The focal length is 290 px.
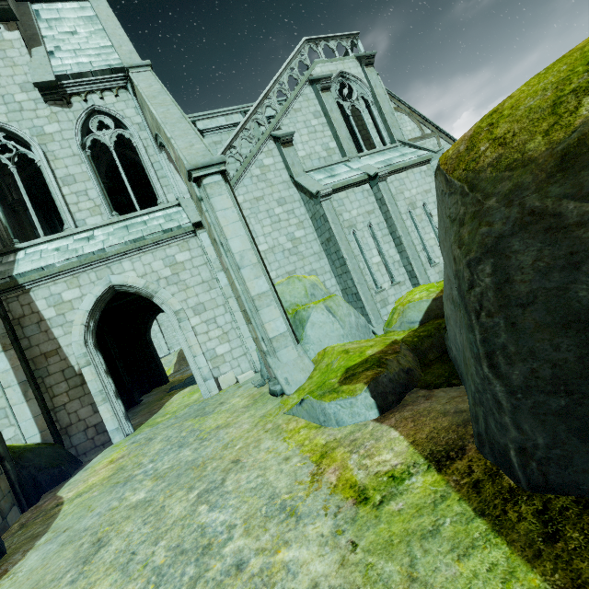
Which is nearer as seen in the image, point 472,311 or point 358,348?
point 472,311

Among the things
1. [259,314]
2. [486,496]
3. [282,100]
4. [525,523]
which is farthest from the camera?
[282,100]

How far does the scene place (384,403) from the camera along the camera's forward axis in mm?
4305

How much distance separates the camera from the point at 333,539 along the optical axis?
8.32 feet

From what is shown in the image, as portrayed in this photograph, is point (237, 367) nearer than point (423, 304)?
No

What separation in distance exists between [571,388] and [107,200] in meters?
13.1

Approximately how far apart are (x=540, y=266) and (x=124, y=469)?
321 inches

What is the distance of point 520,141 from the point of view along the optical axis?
231cm

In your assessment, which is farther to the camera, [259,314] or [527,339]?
[259,314]

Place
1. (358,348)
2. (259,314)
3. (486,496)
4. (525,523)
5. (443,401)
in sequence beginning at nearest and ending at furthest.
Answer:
(525,523) → (486,496) → (443,401) → (358,348) → (259,314)

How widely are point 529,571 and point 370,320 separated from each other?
10871 millimetres

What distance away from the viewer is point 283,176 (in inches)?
544

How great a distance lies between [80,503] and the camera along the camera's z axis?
5.68 m

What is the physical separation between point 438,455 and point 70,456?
391 inches

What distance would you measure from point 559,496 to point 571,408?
66 centimetres

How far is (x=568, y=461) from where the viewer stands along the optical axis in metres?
2.07

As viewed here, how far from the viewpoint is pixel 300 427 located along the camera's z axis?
4898 millimetres

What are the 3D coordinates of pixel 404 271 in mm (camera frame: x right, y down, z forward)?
(5202, -1110, 13930)

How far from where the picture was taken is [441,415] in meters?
3.61

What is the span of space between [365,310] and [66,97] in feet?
46.0

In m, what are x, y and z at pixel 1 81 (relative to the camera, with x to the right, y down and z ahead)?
(-10.29, -7.48, 10.34)

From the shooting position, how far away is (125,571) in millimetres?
3266

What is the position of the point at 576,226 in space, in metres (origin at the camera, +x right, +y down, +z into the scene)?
(1.77, -0.42, 1.85)
